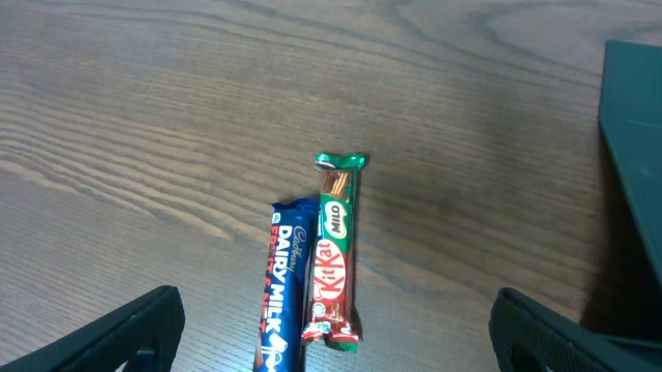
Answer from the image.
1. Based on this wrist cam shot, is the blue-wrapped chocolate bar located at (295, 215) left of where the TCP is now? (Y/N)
Y
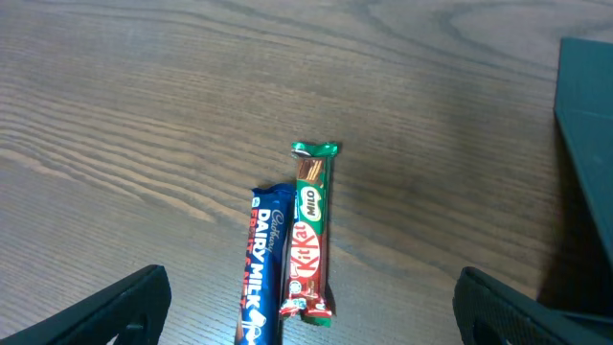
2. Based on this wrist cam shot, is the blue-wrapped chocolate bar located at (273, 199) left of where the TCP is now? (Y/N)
Y
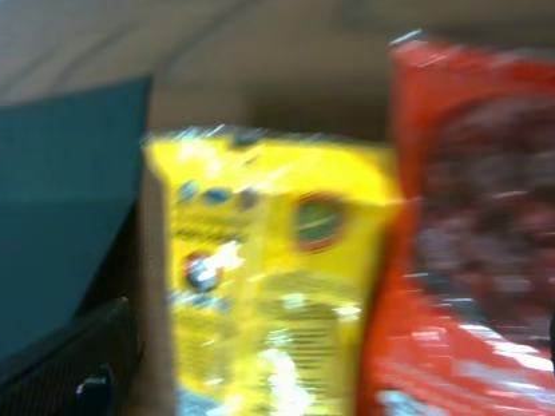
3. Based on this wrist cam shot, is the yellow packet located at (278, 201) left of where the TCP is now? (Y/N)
Y
